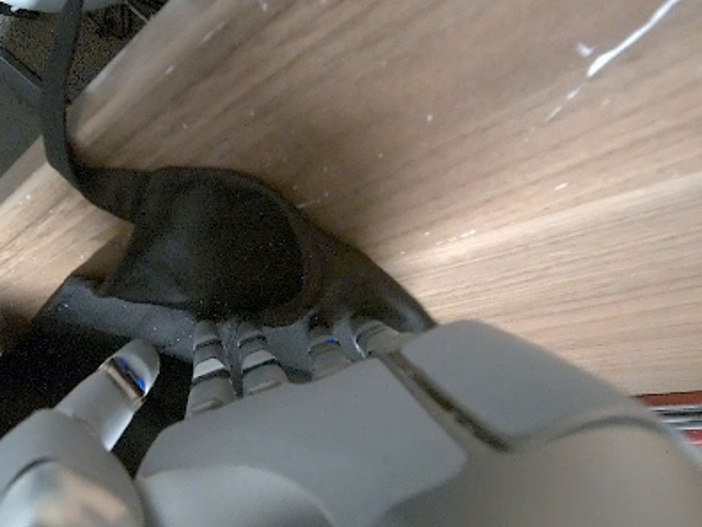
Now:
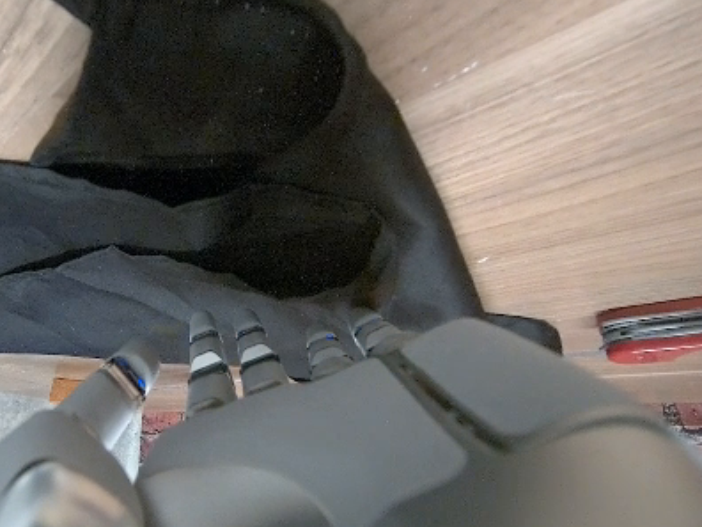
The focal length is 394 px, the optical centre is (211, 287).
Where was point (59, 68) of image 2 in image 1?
[98, 222]
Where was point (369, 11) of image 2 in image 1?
[377, 197]
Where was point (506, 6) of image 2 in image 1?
[498, 198]
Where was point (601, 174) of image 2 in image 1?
[598, 304]
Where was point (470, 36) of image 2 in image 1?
[467, 215]
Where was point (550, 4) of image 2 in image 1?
[537, 198]
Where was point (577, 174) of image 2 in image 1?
[575, 303]
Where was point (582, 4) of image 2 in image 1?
[566, 199]
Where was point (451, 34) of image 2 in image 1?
[450, 213]
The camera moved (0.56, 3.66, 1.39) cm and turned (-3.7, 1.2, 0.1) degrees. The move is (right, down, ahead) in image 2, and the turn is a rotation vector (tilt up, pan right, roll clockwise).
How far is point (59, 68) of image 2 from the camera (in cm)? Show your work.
Same point in image 1: (98, 222)
Lens distortion: small, but non-square pixels can throw off triangulation
Estimated depth ≈ 13.6 cm
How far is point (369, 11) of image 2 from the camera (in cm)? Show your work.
Same point in image 1: (377, 197)
Lens distortion: small, but non-square pixels can throw off triangulation
Estimated depth ≈ 11.0 cm
